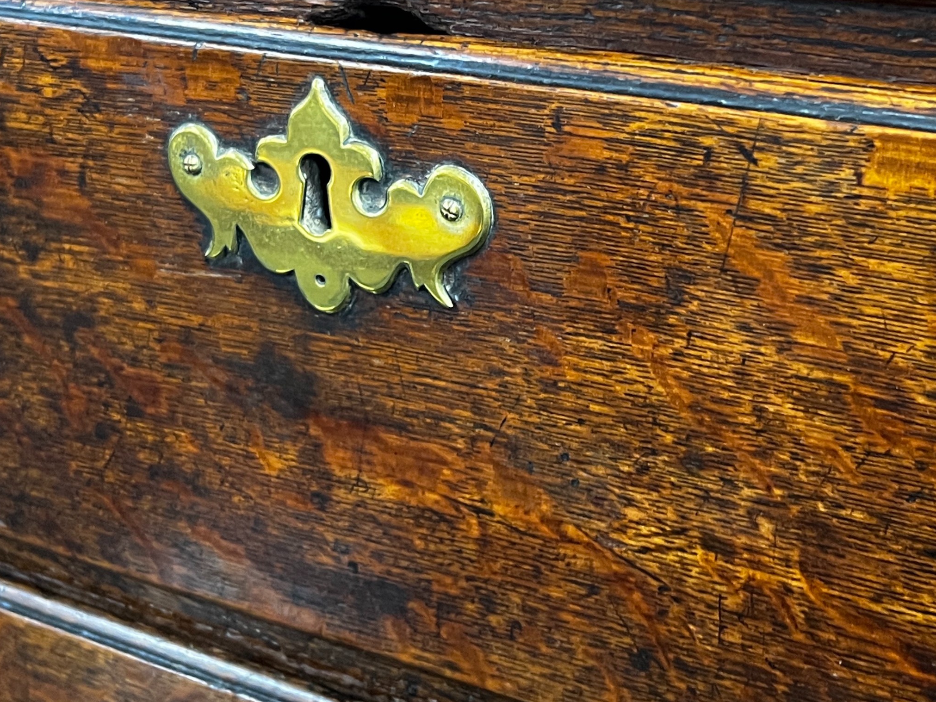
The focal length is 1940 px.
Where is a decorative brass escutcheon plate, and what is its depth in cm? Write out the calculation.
Pixel: (331, 206)
Opposite edges: (169, 160), (479, 244)
Span in pixels = sqrt((479 - 169)^2 + (244 - 160)^2) = 321 px
Physical span: about 8.2 cm
Depth = focal length * physical span / span in pixels = 1940 * 8.2 / 321 = 49.6 cm
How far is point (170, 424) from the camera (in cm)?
53.6
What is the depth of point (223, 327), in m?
0.518
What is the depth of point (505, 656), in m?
0.507
